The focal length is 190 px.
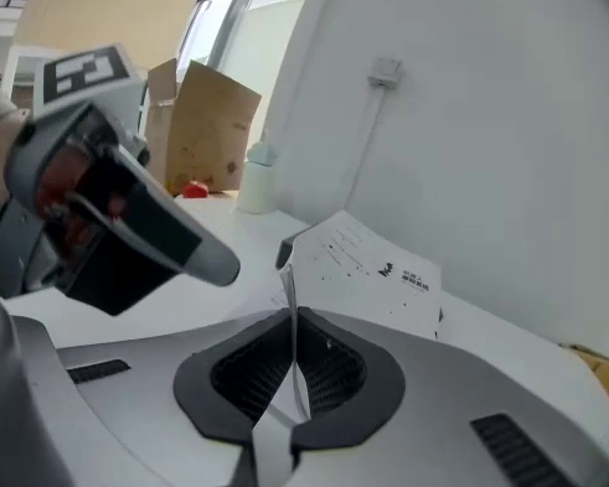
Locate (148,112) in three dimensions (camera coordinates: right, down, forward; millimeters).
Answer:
(-586, -476, 462)

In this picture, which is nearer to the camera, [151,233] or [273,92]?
[151,233]

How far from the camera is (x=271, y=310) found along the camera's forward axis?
0.702ft

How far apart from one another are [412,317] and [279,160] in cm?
60.9

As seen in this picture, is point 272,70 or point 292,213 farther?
point 272,70

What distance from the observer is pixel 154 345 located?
0.142m

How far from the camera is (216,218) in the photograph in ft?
1.314

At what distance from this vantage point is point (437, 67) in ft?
1.062

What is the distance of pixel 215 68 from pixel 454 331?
186.3 centimetres

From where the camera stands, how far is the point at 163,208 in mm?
71

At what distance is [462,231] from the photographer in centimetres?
43.4

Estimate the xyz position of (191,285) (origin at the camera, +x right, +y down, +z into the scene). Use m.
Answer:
(-0.142, 0.057, 0.216)

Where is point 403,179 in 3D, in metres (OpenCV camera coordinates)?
(0.278, -0.172, 0.469)

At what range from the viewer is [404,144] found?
0.440 metres

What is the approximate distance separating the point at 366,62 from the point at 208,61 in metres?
1.364

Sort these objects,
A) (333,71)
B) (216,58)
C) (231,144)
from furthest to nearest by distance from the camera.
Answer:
1. (216,58)
2. (231,144)
3. (333,71)

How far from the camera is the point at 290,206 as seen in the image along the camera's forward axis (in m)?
0.649

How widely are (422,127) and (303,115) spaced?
37.1cm

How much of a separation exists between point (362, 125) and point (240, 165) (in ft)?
1.727

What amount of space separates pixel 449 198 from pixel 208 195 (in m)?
0.790

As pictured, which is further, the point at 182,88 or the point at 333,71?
the point at 333,71

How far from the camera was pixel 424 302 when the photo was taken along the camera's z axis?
20.4 centimetres

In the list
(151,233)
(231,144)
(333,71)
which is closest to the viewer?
(151,233)
